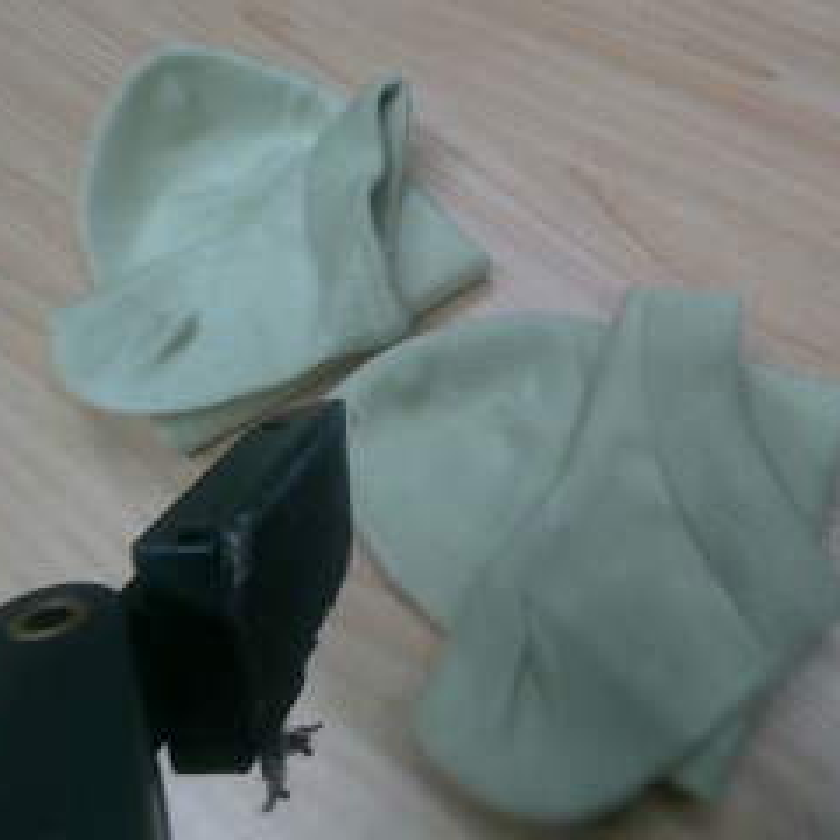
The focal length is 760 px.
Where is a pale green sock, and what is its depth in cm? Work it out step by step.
Position in the image: (274, 250)
Edge pixels: (54, 318), (407, 125)
Size in pixels = sqrt((407 - 54)**2 + (318 - 125)**2) = 402 px
True size ~ 8.6 cm
Depth = focal length * true size / size in pixels = 760 * 8.6 / 402 = 16.3 cm
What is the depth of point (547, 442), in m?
0.152
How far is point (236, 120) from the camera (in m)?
0.197
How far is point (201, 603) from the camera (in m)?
0.063
